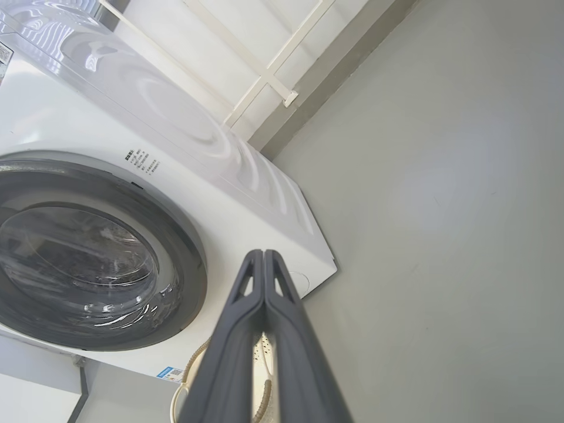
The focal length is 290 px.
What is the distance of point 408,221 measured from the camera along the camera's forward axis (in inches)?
23.42

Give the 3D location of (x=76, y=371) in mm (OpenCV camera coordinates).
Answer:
(-1054, 827, 1373)

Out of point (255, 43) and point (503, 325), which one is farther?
point (255, 43)

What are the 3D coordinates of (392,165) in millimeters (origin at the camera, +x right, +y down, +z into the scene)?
(262, -110, 717)

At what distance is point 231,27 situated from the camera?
105.8cm

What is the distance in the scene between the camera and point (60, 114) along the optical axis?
36.1 cm

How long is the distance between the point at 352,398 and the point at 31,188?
593 mm

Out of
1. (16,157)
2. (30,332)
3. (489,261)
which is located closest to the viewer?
(16,157)

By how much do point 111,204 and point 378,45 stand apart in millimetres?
1124

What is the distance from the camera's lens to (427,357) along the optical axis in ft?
1.44

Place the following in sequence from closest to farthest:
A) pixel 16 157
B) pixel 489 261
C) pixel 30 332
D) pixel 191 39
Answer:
pixel 16 157 → pixel 489 261 → pixel 30 332 → pixel 191 39

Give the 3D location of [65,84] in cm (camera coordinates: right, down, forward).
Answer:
(-28.2, -16.7, 34.7)

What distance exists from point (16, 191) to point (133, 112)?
0.678 ft

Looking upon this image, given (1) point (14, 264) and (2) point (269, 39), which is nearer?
(1) point (14, 264)

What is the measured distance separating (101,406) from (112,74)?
1344 mm

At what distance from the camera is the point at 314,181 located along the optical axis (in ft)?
3.04

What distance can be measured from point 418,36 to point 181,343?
3.720ft

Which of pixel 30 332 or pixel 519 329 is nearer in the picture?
pixel 519 329

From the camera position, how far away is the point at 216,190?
1.535ft

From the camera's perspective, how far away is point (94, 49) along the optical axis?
18.87 inches

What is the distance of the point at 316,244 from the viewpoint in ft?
2.10

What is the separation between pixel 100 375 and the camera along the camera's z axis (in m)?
1.29

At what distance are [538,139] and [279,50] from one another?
3.027ft
